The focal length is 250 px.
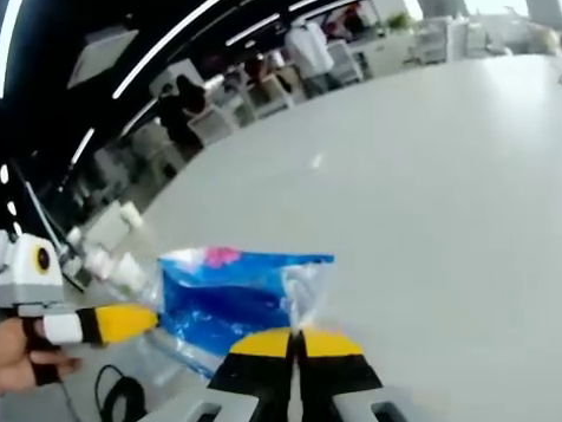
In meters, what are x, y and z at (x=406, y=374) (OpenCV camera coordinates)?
(0.089, 0.117, 0.135)

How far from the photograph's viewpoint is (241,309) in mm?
138

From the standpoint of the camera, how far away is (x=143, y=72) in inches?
153.27

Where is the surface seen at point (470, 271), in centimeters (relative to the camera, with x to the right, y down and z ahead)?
(16.3, 5.1, 16.6)

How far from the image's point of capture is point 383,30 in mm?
3927

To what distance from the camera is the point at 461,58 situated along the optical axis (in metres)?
1.086

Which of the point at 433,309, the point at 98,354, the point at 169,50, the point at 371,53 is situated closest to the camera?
the point at 433,309

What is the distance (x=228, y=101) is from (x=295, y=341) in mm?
3725

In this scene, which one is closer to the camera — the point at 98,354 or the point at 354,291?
the point at 354,291

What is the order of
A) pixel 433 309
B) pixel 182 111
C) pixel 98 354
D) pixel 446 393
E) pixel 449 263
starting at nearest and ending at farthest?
pixel 446 393 < pixel 433 309 < pixel 449 263 < pixel 98 354 < pixel 182 111

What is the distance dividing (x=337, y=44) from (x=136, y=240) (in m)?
2.636

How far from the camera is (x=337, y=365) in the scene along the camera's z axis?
73 millimetres

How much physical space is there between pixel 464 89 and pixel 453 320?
56.9 centimetres

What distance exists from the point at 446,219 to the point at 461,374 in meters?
0.160

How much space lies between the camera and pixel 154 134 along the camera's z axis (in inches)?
172.02

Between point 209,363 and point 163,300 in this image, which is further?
point 163,300

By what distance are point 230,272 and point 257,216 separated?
9.83 inches

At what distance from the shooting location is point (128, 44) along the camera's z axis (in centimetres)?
252.1

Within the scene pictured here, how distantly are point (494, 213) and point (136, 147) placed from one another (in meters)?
5.438

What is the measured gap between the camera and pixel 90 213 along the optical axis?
12.993 ft

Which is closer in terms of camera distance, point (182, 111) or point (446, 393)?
point (446, 393)

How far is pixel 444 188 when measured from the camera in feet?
0.831

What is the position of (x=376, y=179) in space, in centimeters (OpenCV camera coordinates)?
(13.4, -4.6, 33.5)
